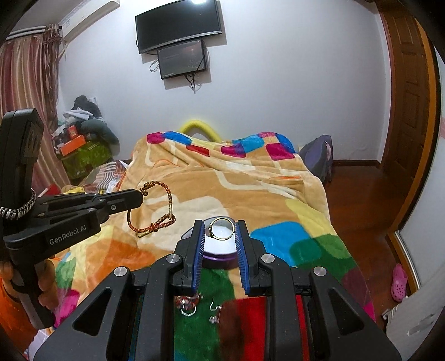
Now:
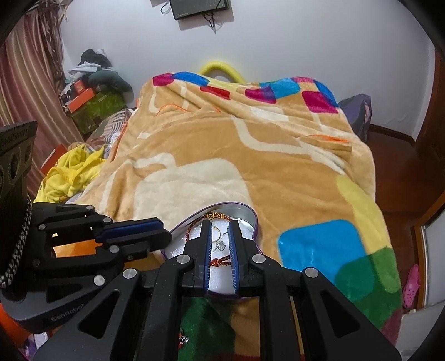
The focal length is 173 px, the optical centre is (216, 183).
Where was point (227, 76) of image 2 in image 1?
[204, 134]
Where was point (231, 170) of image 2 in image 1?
[216, 202]
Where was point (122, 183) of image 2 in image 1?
[139, 213]
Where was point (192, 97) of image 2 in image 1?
[180, 154]
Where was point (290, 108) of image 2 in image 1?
[256, 159]
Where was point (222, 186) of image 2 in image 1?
[212, 212]
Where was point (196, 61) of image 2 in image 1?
[178, 120]
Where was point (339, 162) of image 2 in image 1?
[291, 192]
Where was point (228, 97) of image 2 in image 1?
[208, 154]
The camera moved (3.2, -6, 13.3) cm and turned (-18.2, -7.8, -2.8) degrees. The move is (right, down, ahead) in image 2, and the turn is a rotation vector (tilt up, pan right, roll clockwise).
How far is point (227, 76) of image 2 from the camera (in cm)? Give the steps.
Match in image 1: (204, 134)
Lens distortion: too large to triangulate
Depth by eye ≈ 113.1 cm
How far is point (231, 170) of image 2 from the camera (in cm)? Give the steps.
Match in image 1: (216, 202)
Lens distortion: small
Without the rotation = (216, 202) rotated by (18.2, 7.8, 2.8) degrees = (241, 147)
Parallax in y = 147 - 170 = -23 px
Pixels from centre = 147 - 183 = -36 px
Depth = (focal length · move down - pixels from centre · move ahead) / parallax = (173 · (-6) - (-36) · 13.3) / (-23) = (-1038 - (-478.8)) / (-23) = -559.2 / (-23) = 24.3 cm
